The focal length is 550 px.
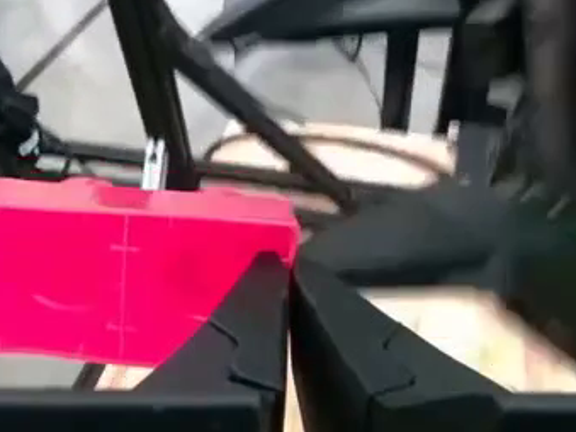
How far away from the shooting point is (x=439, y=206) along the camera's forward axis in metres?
0.148

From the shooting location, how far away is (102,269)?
98mm

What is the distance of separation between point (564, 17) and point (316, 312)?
9.5 centimetres

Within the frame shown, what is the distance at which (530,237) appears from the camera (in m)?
0.132

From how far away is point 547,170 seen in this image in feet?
0.483

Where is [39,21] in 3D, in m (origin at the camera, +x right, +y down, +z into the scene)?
(-1.349, -1.057, 2.825)

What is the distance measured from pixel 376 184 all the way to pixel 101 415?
61.7 cm

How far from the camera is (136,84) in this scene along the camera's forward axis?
0.515 meters

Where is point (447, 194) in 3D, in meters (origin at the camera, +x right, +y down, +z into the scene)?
(0.043, -0.006, 0.154)

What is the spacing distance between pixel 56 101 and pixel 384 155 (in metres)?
2.011

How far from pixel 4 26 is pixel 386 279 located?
10.729 ft

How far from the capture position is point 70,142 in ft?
2.365

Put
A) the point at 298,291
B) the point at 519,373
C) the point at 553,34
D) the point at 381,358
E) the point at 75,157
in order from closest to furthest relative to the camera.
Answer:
the point at 381,358
the point at 298,291
the point at 553,34
the point at 519,373
the point at 75,157

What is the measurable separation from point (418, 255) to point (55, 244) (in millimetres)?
79

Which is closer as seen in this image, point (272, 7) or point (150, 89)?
point (272, 7)

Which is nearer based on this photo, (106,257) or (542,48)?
(106,257)

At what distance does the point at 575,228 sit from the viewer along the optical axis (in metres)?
0.136

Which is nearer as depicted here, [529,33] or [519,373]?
[529,33]

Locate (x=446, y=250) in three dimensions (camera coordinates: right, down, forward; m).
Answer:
(0.035, 0.008, 0.130)

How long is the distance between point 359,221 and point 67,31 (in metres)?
2.979

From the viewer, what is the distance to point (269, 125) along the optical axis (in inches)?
20.93

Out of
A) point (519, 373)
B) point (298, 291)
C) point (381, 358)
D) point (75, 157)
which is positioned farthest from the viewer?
point (75, 157)

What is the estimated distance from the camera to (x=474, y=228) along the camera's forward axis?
0.137m
